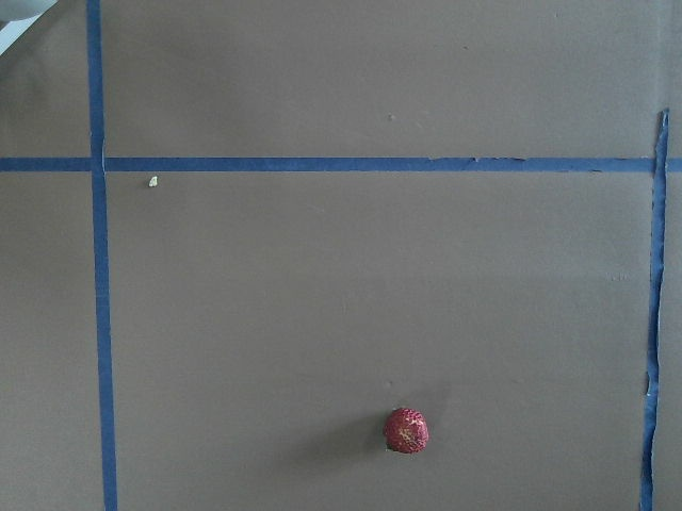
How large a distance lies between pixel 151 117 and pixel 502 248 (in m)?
0.263

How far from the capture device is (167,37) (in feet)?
1.118

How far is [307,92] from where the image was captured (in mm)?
345

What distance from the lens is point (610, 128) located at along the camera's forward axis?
352 millimetres

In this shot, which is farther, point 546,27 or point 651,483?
point 651,483

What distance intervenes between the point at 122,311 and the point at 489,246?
0.266 m

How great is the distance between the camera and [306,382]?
35.9cm

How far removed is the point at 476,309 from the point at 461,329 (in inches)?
0.71

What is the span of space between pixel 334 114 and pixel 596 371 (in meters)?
0.266

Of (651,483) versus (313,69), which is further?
(651,483)

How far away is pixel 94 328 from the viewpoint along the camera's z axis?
0.353 meters

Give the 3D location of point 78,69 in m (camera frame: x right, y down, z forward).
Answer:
(-0.181, -0.130, 0.341)

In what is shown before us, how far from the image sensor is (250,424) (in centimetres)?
36.0

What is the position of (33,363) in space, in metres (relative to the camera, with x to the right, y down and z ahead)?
(-0.221, 0.075, 0.354)

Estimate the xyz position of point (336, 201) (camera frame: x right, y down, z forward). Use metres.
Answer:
(-0.004, -0.040, 0.351)

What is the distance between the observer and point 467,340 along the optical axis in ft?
1.178

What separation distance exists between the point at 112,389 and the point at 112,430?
1.21 inches

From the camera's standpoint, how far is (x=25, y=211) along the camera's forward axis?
34.6 centimetres

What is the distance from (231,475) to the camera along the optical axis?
1.189 feet

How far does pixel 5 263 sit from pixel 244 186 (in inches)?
6.97
